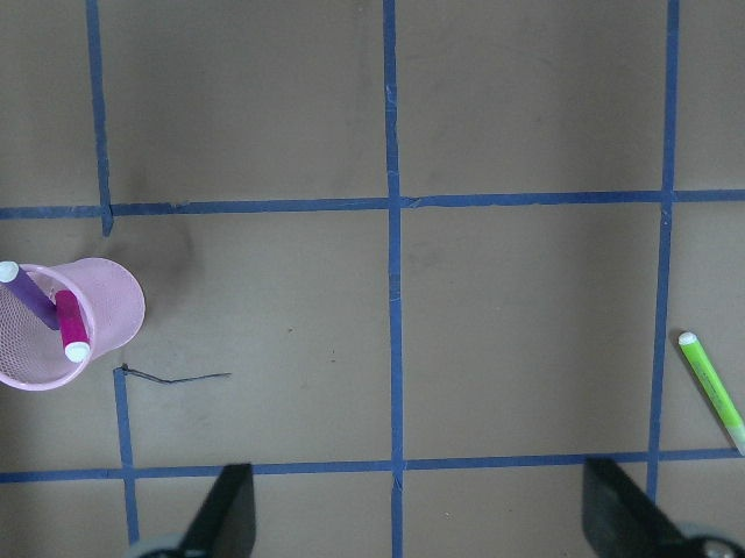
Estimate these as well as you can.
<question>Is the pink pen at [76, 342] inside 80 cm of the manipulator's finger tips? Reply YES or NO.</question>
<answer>YES.</answer>
